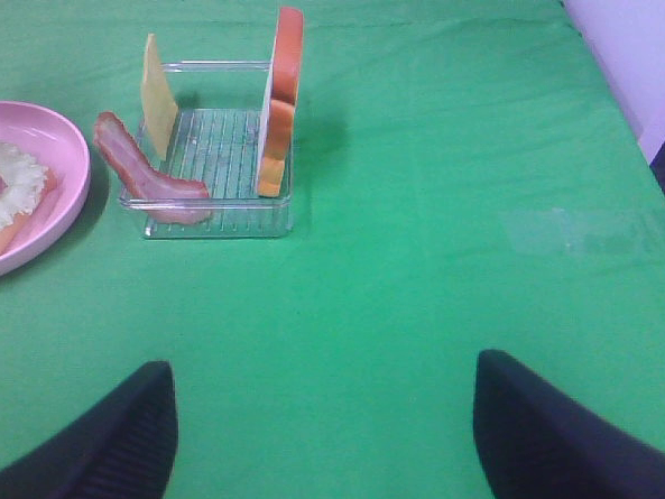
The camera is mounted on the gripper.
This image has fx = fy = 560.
### How far is the bacon strip at (145, 182) from where the picture was taken?
44.7 centimeters

### Left of the end effector or right of it, where's the bacon strip at (145, 182)?
Left

